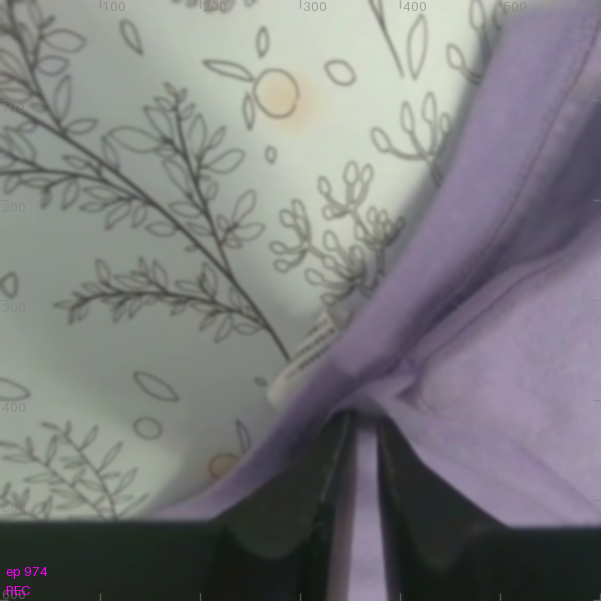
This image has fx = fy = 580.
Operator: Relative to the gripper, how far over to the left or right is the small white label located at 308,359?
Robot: left by 13 mm
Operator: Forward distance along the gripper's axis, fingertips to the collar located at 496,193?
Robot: ~38 mm
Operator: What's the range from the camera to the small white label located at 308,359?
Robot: ~142 mm
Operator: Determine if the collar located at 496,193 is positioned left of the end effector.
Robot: no
